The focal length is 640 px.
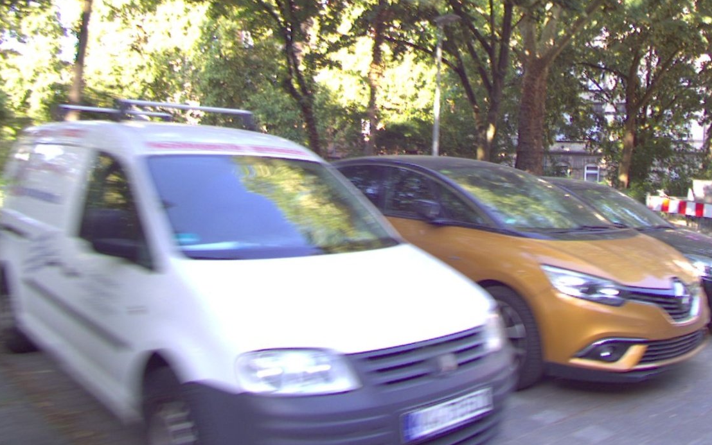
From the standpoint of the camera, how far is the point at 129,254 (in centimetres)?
327

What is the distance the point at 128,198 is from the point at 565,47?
21132 millimetres

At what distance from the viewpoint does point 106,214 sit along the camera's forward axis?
3.18 meters

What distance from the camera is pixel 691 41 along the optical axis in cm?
2041

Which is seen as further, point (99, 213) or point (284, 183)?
point (284, 183)

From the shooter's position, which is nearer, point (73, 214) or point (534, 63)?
point (73, 214)

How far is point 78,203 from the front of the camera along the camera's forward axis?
3.94 meters

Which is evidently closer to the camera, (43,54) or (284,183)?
(284,183)

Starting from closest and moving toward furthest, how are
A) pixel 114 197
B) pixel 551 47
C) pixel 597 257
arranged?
pixel 114 197, pixel 597 257, pixel 551 47

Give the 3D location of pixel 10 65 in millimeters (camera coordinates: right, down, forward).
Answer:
(-25838, -11372, 47135)

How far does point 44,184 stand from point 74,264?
3.66 feet

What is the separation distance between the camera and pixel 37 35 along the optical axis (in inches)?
1811

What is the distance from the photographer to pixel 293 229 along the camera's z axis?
3848mm

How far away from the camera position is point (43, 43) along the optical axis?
4318 cm

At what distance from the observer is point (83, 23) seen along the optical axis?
10.2 meters

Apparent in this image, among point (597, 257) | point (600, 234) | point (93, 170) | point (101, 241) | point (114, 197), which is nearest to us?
point (101, 241)

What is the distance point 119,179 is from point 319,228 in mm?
1158

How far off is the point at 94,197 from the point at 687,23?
1786 centimetres

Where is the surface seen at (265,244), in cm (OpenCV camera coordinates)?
(-47, 10, 328)

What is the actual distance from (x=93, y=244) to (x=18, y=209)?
2.21m

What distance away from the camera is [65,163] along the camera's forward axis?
4310 mm

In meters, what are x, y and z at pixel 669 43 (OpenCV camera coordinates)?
(10.27, -5.68, 20.52)

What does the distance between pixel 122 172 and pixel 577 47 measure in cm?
2230
